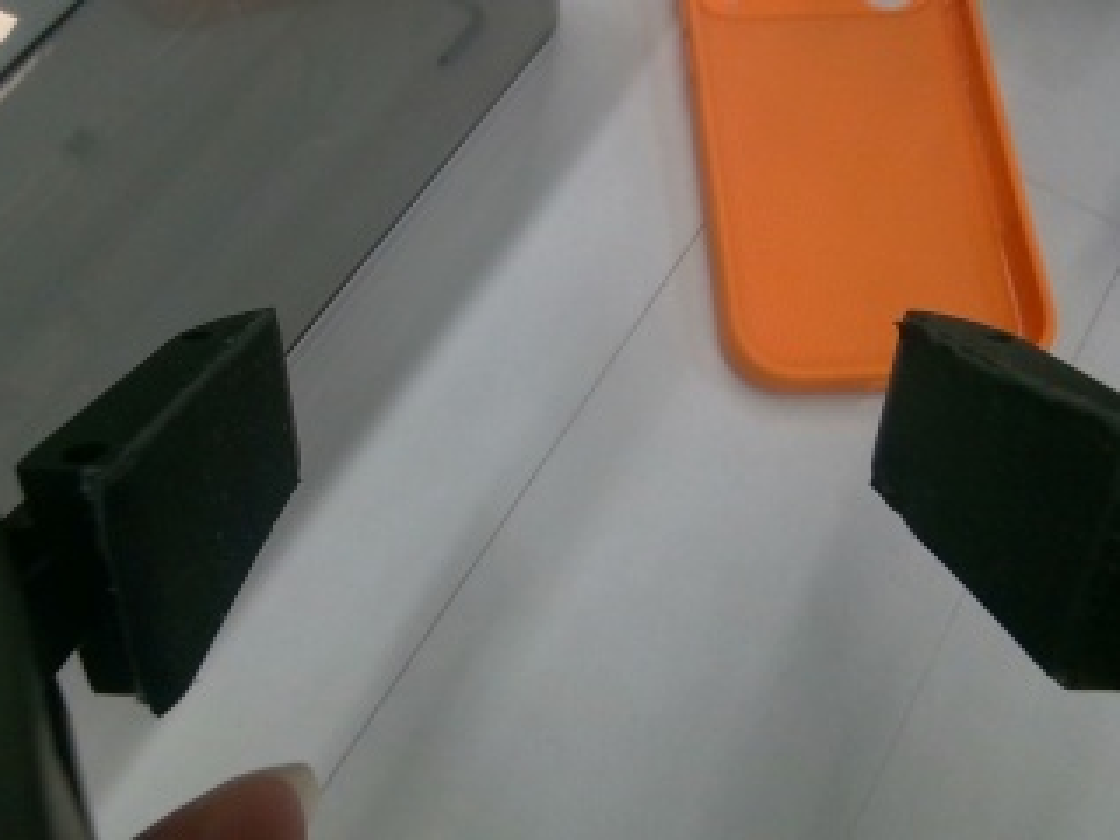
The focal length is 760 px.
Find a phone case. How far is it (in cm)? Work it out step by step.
Pixel: (852, 176)
Edges: (704, 205), (1016, 166)
Size in pixels = sqrt((1016 - 704)**2 + (205 - 166)**2) = 314 px
Real size ~ 7.9 cm
Depth = focal length * real size / size in pixels = 760 * 7.9 / 314 = 19.1 cm
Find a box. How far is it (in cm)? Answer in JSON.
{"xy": [145, 194], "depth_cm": 18.8}
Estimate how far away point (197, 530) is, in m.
0.079
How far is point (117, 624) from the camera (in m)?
0.070
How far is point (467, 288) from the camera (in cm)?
18.2
